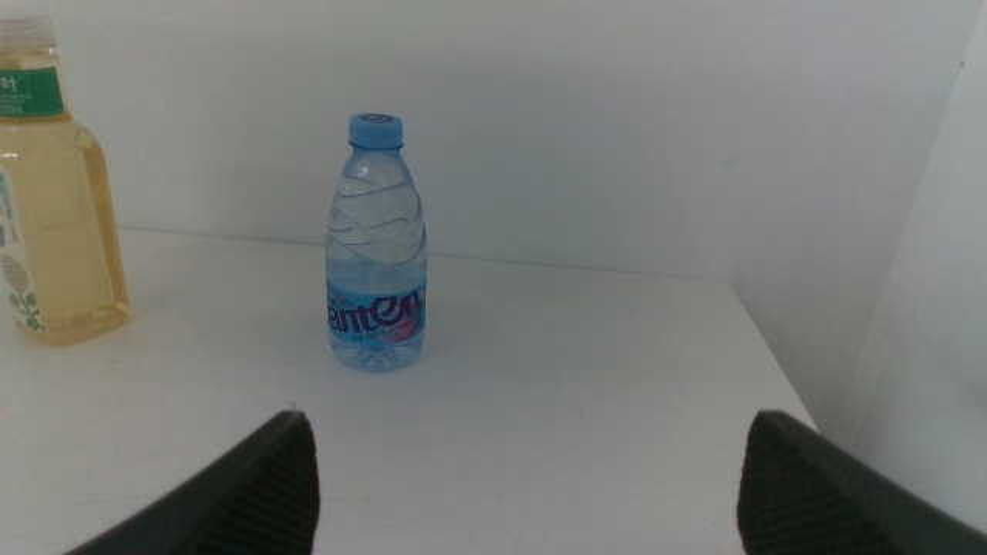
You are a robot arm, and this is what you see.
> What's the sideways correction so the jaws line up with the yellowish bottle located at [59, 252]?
278 mm left
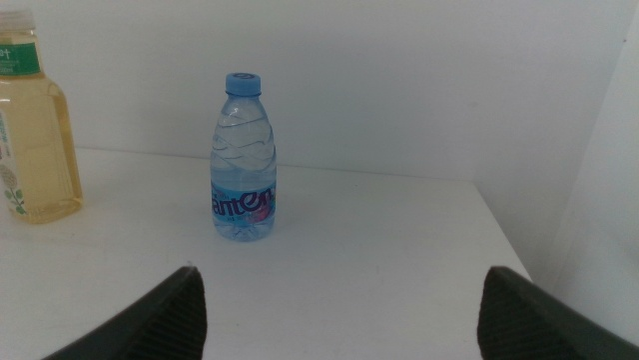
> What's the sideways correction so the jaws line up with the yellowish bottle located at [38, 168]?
279 mm left
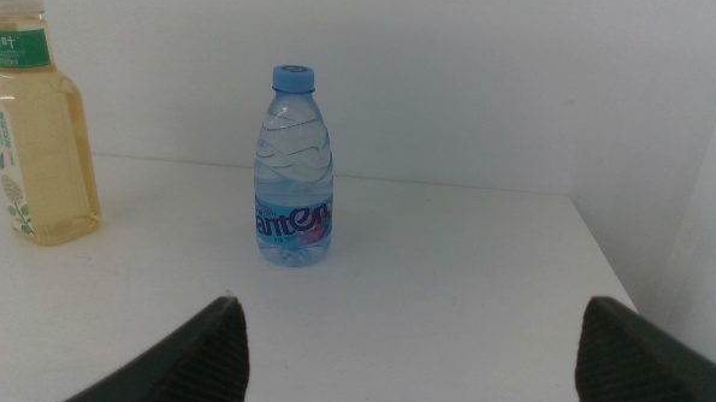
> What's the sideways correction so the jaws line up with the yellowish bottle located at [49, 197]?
281 mm left
